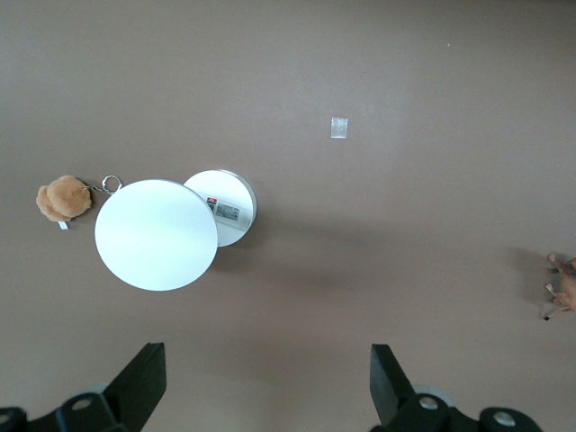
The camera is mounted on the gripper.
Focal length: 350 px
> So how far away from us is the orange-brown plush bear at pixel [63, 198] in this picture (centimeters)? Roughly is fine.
52
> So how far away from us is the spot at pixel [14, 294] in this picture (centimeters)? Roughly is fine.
60
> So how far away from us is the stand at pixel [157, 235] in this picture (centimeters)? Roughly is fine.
35
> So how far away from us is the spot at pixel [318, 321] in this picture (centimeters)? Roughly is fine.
59
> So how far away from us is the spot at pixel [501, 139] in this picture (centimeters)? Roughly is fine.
52
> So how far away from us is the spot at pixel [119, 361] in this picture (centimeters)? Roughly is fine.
62
